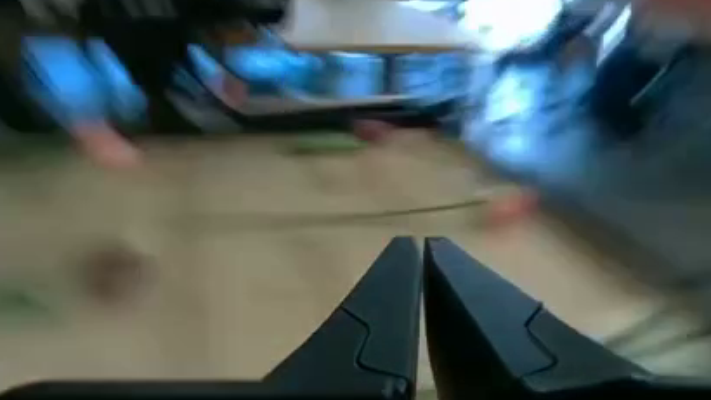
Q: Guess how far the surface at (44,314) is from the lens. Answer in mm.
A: 425
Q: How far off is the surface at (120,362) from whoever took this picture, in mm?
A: 372
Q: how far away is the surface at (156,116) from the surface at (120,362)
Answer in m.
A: 0.425
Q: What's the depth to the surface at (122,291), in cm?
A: 44.7
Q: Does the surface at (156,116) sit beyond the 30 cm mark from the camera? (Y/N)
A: Y
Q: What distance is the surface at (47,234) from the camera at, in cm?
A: 54.6
